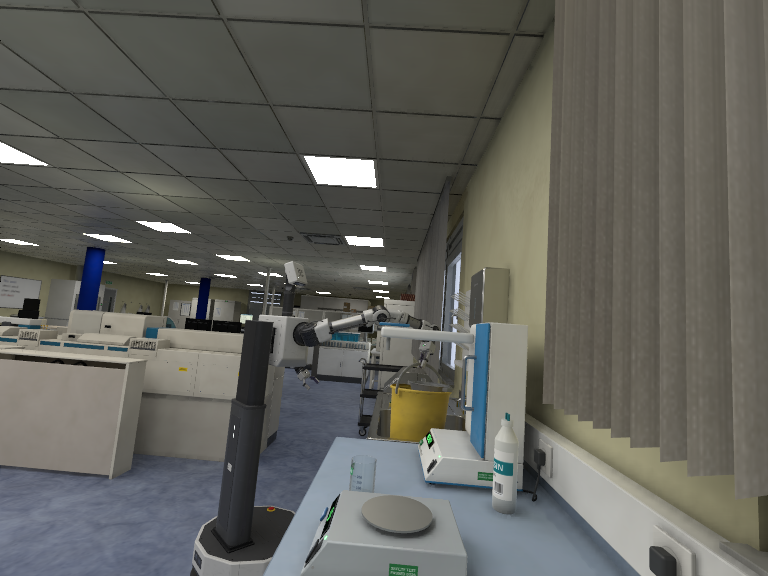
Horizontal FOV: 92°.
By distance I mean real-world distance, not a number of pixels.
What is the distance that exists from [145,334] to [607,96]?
14.420 ft

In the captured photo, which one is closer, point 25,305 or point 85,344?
point 85,344

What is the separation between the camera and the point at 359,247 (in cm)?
606.5

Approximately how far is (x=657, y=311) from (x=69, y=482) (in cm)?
395.0

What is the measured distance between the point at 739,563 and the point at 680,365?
0.331 metres

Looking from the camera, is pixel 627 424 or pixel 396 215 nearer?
pixel 627 424

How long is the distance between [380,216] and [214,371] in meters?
2.392

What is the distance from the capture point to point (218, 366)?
355.5cm

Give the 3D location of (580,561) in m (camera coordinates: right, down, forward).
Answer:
(0.431, 0.600, 0.812)

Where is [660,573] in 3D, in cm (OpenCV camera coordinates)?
(43.9, 45.3, 58.6)

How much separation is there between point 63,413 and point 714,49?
418.8 centimetres

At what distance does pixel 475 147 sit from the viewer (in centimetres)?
254.3

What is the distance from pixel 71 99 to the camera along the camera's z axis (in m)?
2.344

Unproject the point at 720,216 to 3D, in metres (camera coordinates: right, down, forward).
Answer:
(0.378, -0.080, 0.415)

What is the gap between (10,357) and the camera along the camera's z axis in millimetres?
3257

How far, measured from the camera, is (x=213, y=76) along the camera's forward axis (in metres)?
2.007

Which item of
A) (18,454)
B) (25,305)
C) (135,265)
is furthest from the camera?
(135,265)

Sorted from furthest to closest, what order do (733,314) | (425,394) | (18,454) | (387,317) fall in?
1. (18,454)
2. (387,317)
3. (425,394)
4. (733,314)

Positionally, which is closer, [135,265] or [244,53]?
[244,53]

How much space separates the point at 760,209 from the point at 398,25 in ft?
5.362

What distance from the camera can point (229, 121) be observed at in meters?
2.459

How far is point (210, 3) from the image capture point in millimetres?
1538

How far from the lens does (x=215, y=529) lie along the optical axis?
191.1cm
